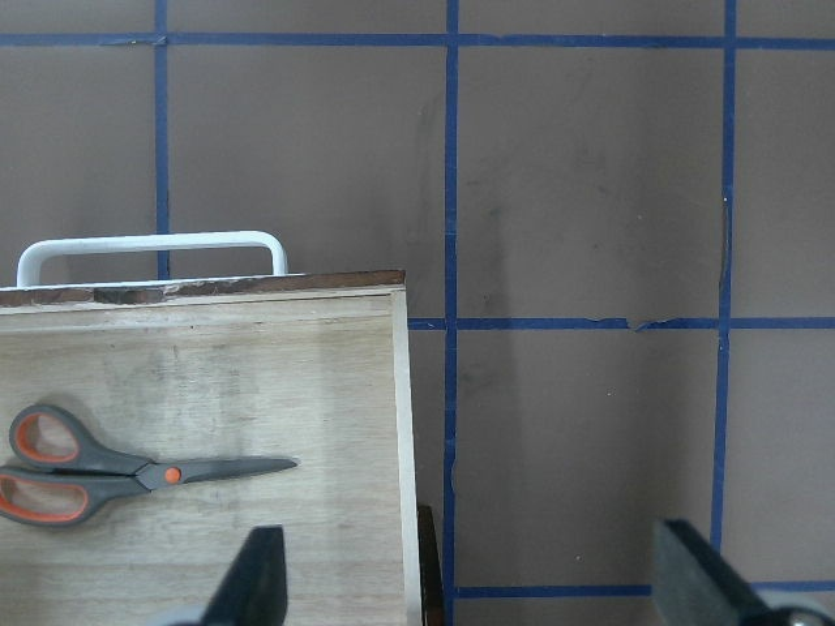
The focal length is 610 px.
Is the scissors at <82, 475> located at the right of the gripper, in this picture?
no
Tell me the along-axis distance from the gripper's tips to the scissors at <82, 475>.
approx. 8.8 in
From the jaws, how far left or right is the handle at <47, 436>?
left: 10.2 in
With 23 in more along my pointing direction, would I still be short of the handle at <47, 436>?
no
